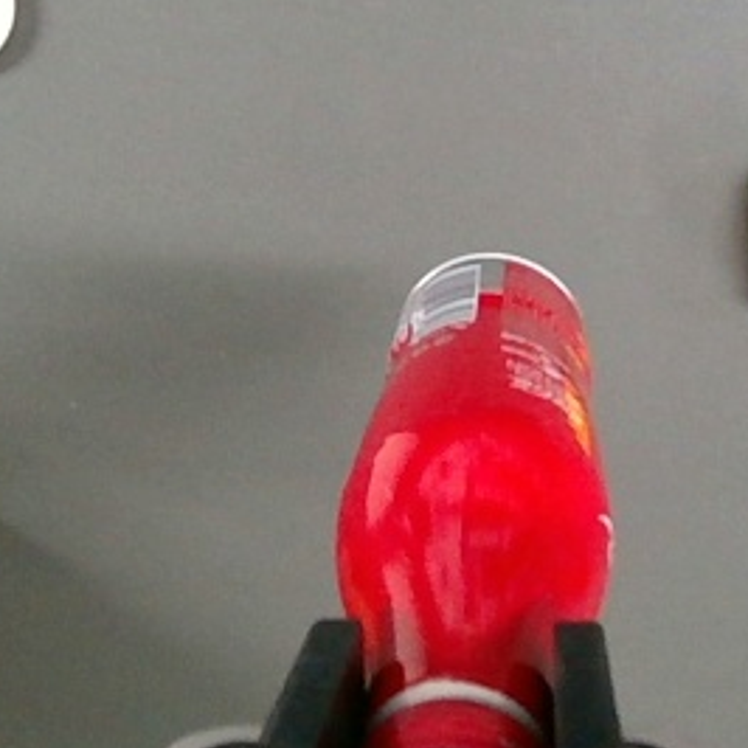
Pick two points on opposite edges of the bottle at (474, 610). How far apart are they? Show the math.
Physical size ≈ 4.2 cm
Edge pixels: (344, 610), (600, 610)
Apparent size = 600 − 344 = 256 px
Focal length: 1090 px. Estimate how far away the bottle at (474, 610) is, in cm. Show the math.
Depth = focal length × physical size / apparent size = 1090 × 4.2 / 256 = 17.9 cm
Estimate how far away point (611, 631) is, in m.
0.643
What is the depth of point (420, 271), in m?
0.570
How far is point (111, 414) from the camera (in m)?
0.587
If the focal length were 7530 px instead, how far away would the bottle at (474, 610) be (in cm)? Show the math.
Depth = focal length × physical size / apparent size = 7530 × 4.2 / 256 = 123.5 cm
